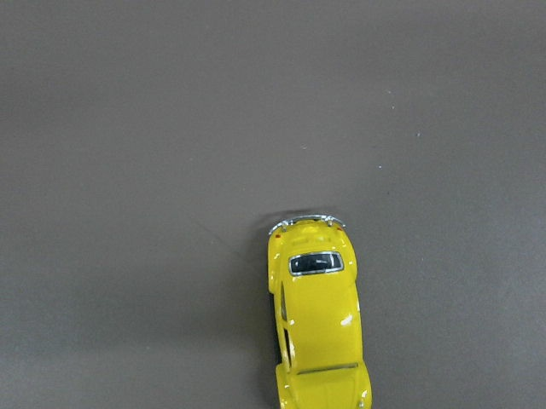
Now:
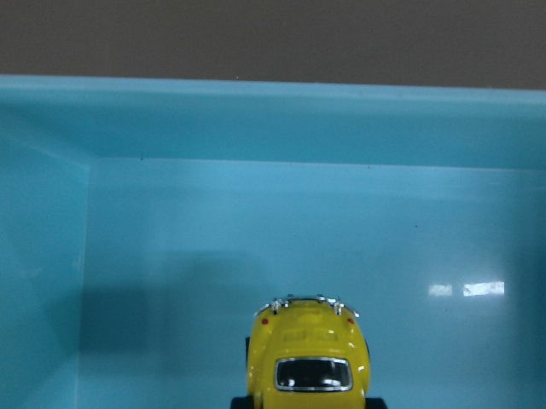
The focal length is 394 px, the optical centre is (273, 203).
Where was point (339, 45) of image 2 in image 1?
out of view
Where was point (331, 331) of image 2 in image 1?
moved
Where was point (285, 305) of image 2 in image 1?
moved
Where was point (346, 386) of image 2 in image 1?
moved
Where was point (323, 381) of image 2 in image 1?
moved
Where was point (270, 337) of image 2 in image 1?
moved
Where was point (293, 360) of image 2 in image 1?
moved
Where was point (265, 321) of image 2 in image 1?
moved
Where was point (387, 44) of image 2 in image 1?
out of view
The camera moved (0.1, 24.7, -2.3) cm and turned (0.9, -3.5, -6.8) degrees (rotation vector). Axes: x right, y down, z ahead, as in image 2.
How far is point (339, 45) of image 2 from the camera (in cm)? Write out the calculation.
Same point in image 1: out of view, so can't triangulate
Estimated depth: about 24.1 cm
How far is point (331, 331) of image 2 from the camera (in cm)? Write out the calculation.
Same point in image 1: it moved, so can't triangulate
Estimated depth: about 14.0 cm
